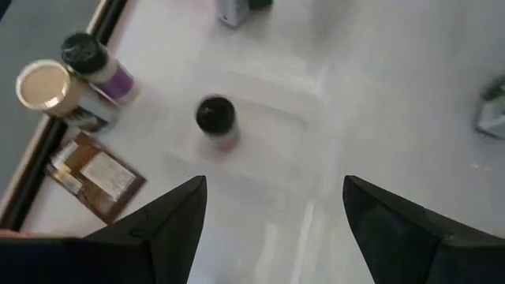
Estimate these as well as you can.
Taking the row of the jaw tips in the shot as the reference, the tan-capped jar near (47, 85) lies above it.
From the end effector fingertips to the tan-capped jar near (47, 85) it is 30.8 centimetres.
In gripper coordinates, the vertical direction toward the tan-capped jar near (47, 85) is up.
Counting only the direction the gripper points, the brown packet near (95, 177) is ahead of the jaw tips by 22.2 centimetres.
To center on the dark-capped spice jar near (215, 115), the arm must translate left.
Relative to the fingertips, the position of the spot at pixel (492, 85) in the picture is higher.
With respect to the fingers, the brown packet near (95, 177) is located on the left.
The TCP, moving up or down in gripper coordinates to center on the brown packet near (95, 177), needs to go 11.1 centimetres down.
